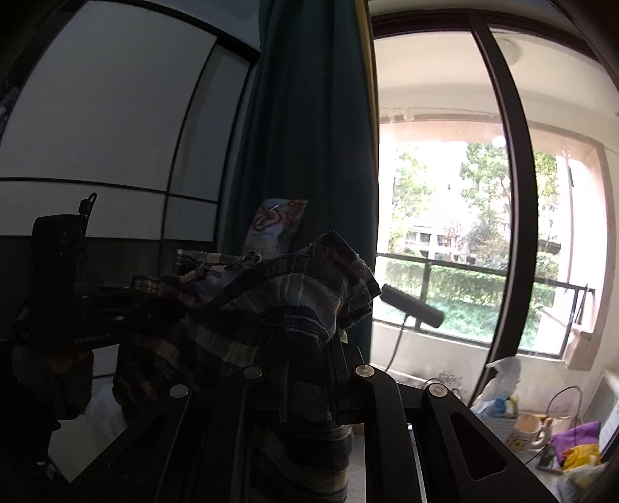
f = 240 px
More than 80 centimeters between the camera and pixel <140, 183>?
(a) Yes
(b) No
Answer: (b)
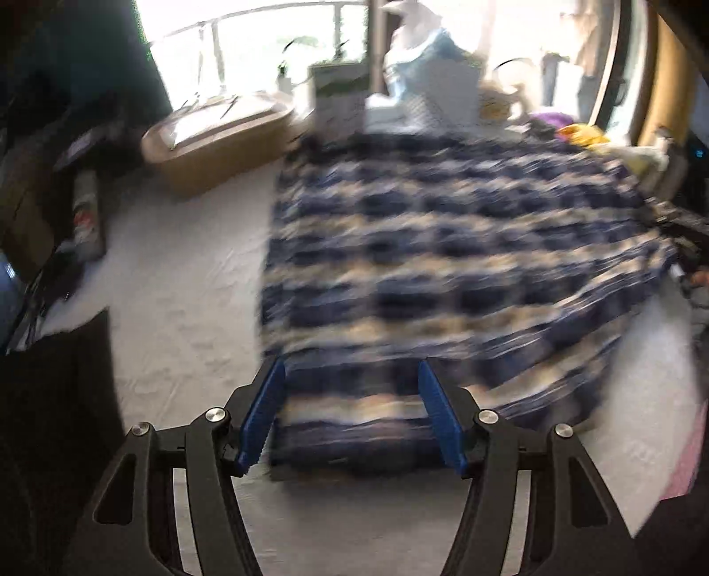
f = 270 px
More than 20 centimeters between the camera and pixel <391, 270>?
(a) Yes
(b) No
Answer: (b)
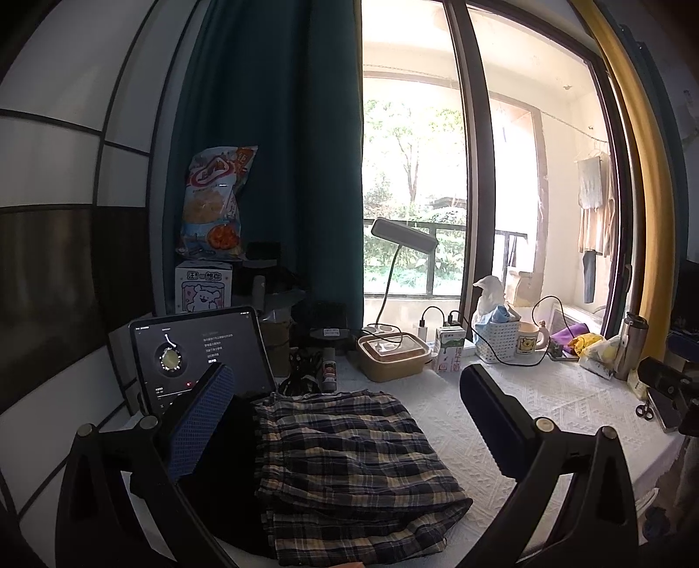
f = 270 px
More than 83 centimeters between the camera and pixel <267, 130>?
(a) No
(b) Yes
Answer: (a)
